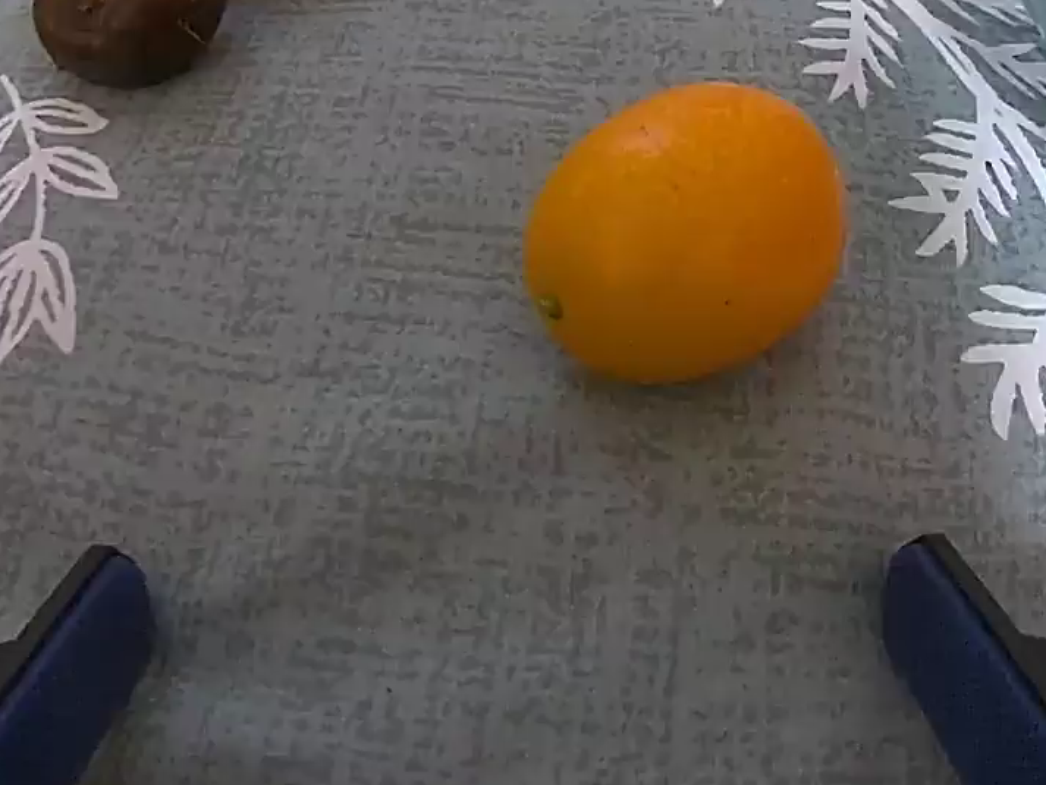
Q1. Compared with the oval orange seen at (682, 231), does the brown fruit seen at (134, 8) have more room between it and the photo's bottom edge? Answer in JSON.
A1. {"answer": "yes"}

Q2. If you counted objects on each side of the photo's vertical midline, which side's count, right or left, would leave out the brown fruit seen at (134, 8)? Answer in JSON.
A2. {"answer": "right"}

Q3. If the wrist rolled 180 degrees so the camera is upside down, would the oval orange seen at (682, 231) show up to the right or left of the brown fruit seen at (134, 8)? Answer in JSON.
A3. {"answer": "left"}

